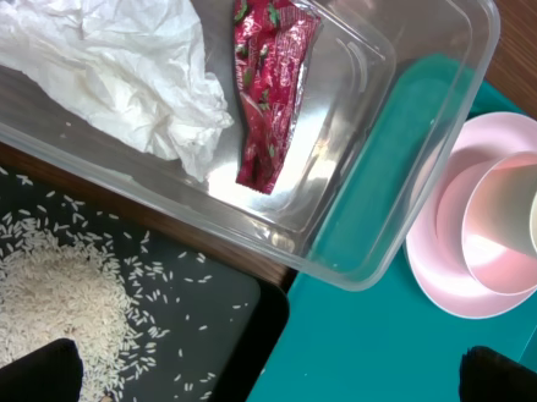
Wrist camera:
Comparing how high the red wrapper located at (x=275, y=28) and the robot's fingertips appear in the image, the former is higher.
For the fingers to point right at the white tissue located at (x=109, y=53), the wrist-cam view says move up.
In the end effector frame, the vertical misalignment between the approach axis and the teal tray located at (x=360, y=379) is 22.0 centimetres down.
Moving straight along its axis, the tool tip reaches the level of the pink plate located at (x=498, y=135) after 27.7 centimetres.
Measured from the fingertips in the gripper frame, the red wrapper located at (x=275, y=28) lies 0.1 centimetres right, 7.1 centimetres up and 21.4 centimetres forward.
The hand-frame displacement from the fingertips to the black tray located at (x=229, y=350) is 3.6 centimetres left, 16.5 centimetres down and 17.3 centimetres forward.
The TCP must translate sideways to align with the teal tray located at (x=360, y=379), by 8.0 centimetres right.
